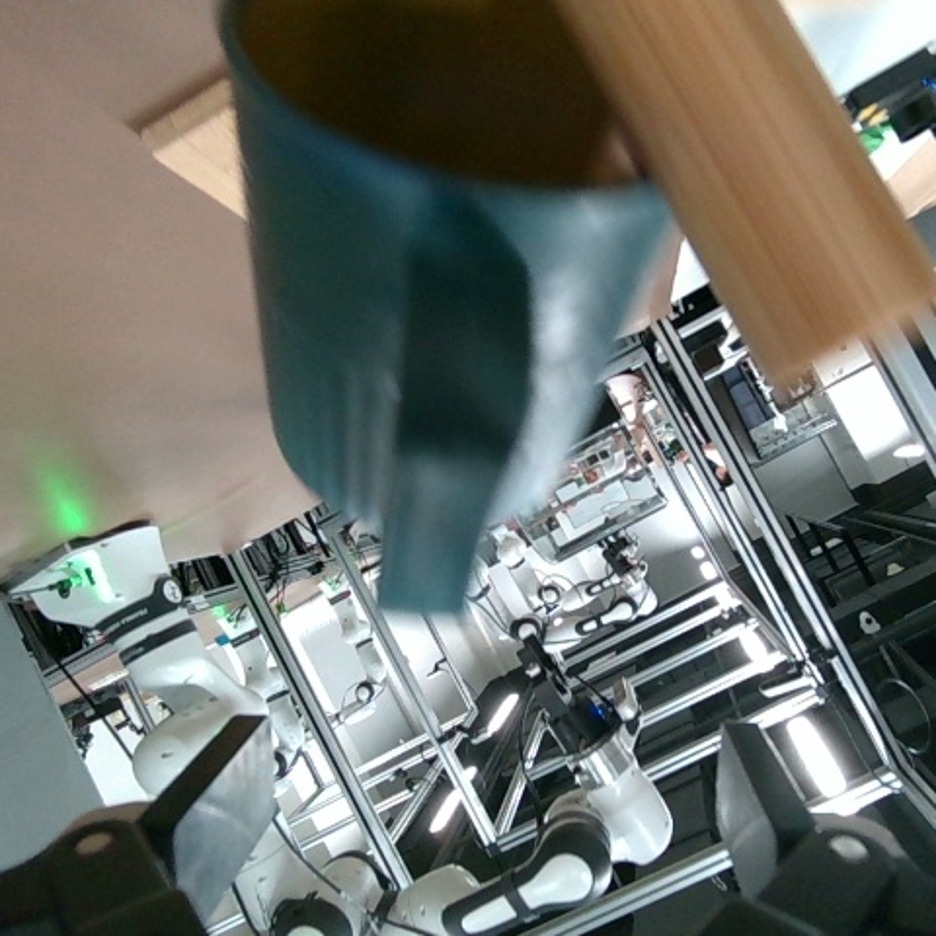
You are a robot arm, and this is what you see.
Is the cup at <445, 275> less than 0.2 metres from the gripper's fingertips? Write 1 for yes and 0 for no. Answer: 1
